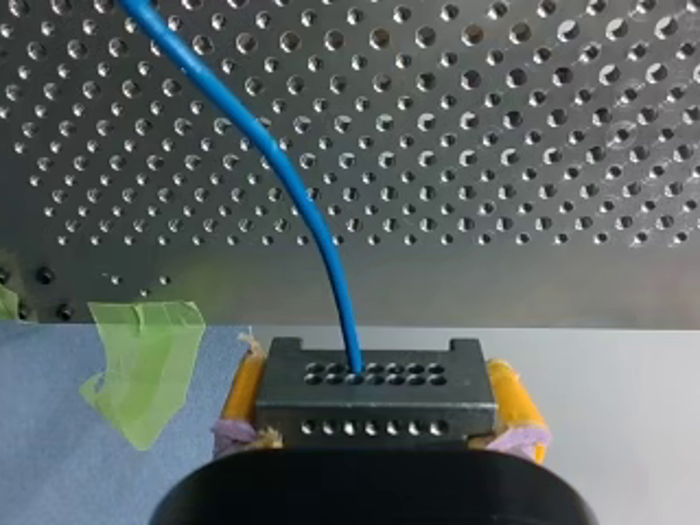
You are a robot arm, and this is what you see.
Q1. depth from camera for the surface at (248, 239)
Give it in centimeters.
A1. 37.2 cm.

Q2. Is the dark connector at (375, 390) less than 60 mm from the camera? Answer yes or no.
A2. No.

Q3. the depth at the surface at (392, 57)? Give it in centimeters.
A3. 29.7 cm.

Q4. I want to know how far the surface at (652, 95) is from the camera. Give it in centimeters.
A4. 29.5 cm.

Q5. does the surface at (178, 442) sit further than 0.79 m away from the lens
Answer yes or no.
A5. No.

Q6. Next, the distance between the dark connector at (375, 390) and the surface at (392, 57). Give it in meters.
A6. 0.217 m.

